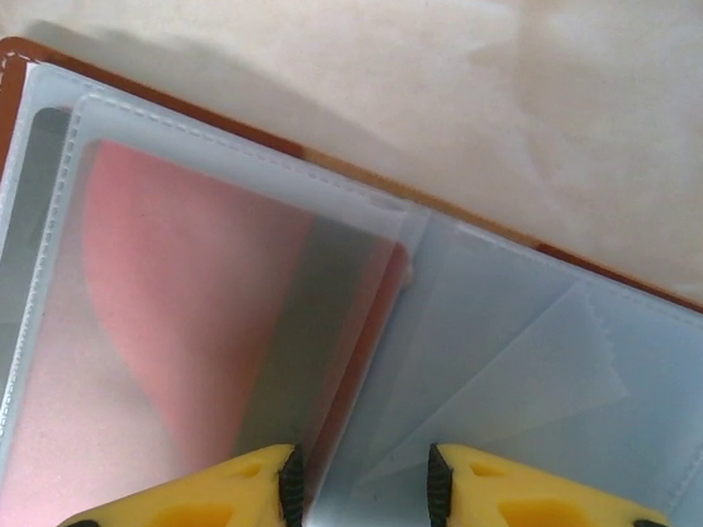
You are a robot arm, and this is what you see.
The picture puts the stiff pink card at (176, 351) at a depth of 9 cm.
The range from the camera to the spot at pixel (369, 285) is 8 cm.
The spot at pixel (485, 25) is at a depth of 9 cm.
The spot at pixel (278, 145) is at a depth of 9 cm.
